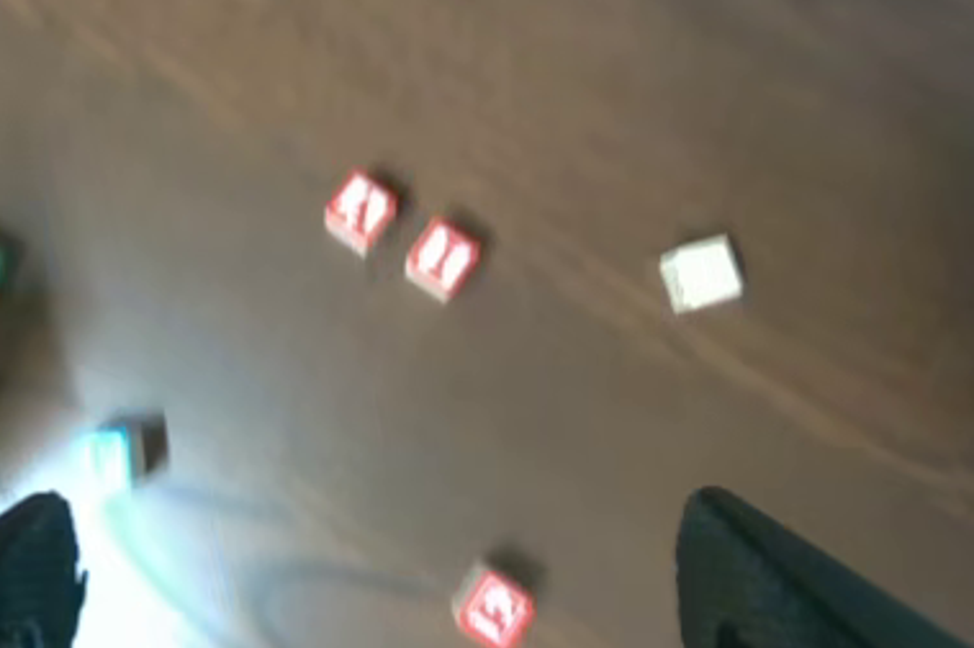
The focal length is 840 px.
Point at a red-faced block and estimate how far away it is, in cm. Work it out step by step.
Pixel: (489, 603)
Opposite edges: (461, 589), (525, 631)
Size in pixels = sqrt((525 - 461)^2 + (631 - 589)^2) = 77 px
Real size: about 3.8 cm
Distance = focal length * real size / size in pixels = 840 * 3.8 / 77 = 41.5 cm
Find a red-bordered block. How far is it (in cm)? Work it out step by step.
Pixel: (443, 255)
Opposite edges: (424, 286), (460, 233)
Size in pixels = sqrt((460 - 424)^2 + (286 - 233)^2) = 64 px
Real size: about 3.5 cm
Distance = focal length * real size / size in pixels = 840 * 3.5 / 64 = 45.9 cm
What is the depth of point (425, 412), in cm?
47.5
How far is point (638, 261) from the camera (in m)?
0.488
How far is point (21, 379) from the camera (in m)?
0.481
